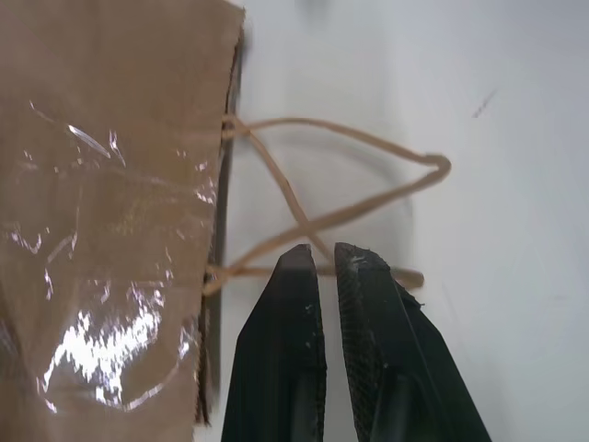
Operator: In this picture, how far from the camera is the spot at pixel (376, 291)? Give it in meters.
Robot: Somewhere near 0.073 meters.
Operator: Could you estimate how far the spot at pixel (385, 310) is from the camera? Give it in meters.
Robot: It's 0.068 meters away.
Operator: What's the camera's distance to the spot at pixel (113, 162)? Give it in meters.
Robot: Roughly 0.133 meters from the viewpoint.
Operator: From where this photo was taken, how far away is the spot at pixel (100, 14)? Give it in meters.
Robot: About 0.144 meters.
Operator: For this image, is the spot at pixel (188, 233) less than 0.09 meters away from the camera? Return a boolean.
Robot: False
Operator: Taking depth into account, what's the distance between the spot at pixel (213, 59) and the spot at pixel (376, 291)? Give it in meters.
Robot: roughly 0.118 meters
